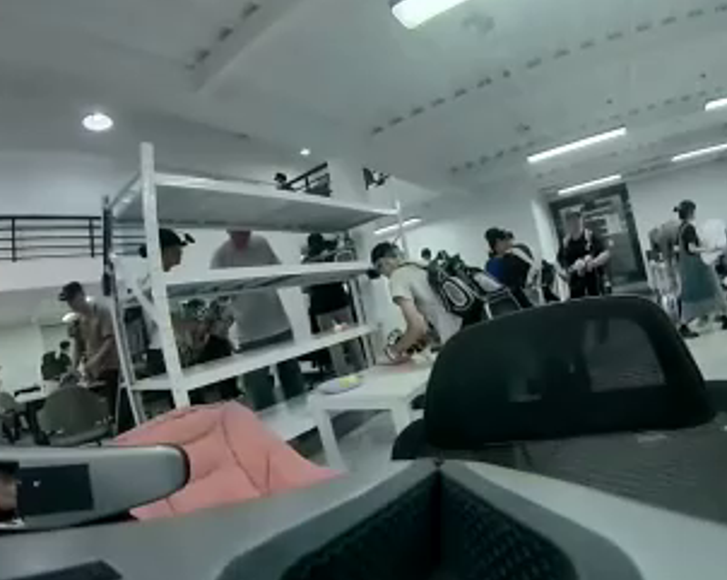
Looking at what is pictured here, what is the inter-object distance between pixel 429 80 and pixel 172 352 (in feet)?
9.416

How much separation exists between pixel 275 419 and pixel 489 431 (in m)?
1.839

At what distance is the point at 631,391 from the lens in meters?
0.346

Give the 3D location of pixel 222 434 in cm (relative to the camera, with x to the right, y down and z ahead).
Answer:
(-60.5, 60.2, 147.0)

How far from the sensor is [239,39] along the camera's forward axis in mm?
1920

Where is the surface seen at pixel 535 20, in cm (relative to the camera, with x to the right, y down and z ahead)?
(119.6, -202.1, 209.3)

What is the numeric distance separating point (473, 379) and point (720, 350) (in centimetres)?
383.3

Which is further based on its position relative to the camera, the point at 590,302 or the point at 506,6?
the point at 506,6

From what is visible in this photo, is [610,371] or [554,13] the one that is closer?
[610,371]

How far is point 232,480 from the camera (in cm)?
138.2

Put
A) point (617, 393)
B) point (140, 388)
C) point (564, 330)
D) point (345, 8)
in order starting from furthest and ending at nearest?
point (345, 8) → point (140, 388) → point (564, 330) → point (617, 393)

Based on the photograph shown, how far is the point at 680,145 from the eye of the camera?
11.863ft

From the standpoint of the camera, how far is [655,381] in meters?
0.320

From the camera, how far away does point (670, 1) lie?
165.3 cm

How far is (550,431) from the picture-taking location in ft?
1.389

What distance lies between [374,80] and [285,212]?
4.719ft

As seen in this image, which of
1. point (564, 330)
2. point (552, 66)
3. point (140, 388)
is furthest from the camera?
point (552, 66)

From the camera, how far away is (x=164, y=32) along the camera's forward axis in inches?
73.08

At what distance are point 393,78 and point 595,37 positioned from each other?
1.771m

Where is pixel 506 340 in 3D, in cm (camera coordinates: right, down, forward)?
(19.1, 6.9, 45.7)

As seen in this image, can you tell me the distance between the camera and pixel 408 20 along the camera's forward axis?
1626 mm

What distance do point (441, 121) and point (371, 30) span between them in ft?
5.142

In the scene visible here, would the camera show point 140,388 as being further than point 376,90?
No
